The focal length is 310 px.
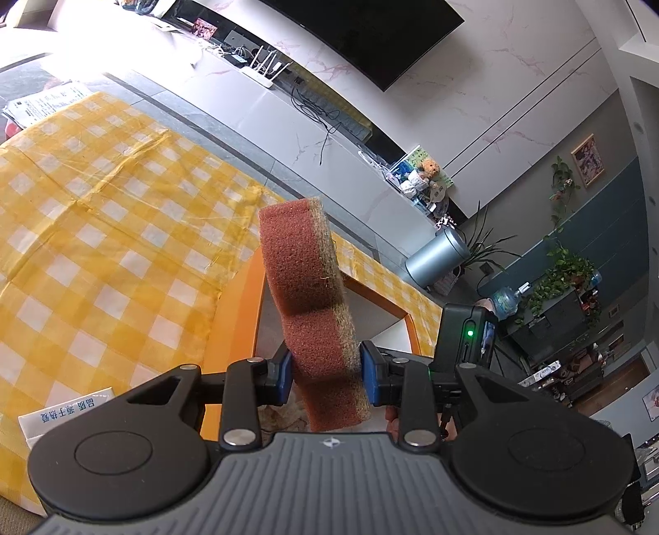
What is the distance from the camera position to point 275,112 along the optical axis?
1.45m

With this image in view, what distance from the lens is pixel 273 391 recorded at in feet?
0.32

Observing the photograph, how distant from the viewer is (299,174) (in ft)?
5.61

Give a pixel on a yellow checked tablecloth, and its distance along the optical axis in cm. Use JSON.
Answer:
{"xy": [103, 231], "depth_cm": 26.8}

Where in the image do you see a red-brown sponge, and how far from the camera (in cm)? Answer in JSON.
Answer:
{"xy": [309, 296], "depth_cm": 12.1}

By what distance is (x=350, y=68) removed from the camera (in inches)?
58.83

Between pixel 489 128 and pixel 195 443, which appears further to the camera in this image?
pixel 489 128

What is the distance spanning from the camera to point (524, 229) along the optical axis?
227.7cm

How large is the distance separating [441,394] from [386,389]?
2.0cm

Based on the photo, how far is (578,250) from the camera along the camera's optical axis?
234.7cm

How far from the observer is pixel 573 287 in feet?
7.59

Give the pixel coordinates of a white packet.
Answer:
(66,416)

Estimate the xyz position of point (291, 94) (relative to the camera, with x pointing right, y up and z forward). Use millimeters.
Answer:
(-229, 1055, 1549)

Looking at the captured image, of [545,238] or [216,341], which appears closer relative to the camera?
[216,341]

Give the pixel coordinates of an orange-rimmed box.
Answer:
(239, 305)

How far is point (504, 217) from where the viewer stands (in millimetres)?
2203

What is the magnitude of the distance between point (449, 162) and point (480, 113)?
42.7 cm

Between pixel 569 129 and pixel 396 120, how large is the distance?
1.44 meters

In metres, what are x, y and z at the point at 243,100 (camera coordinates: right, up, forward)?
(-0.467, 0.938, 1.395)

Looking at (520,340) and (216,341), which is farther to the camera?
(520,340)

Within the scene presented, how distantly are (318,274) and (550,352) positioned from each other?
409.8 cm
